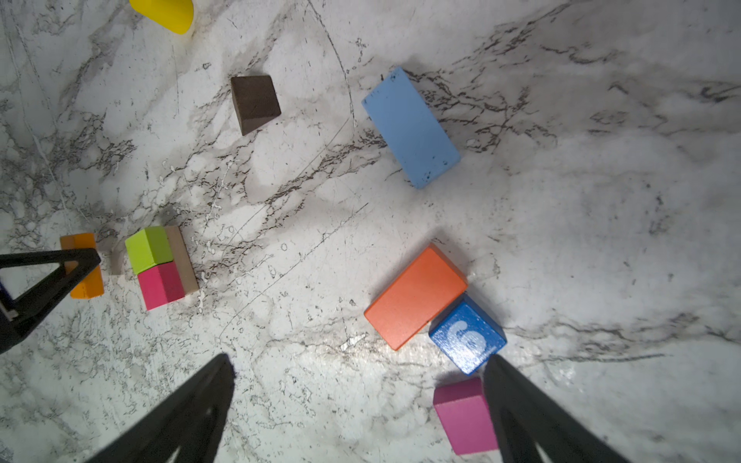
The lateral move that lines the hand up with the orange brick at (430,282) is 4.2 cm to the right.
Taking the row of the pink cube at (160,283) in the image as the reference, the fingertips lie below it.
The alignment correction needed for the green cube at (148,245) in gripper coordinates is 16.8 cm to the left and 2.1 cm down.
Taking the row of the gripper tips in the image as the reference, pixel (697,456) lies below it.
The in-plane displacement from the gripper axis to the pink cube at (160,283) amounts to 15.8 cm to the left and 4.7 cm down.
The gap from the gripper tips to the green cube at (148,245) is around 20.7 cm.
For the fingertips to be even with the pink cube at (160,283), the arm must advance 10.5 cm.
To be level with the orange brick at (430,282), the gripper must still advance 5.6 cm.
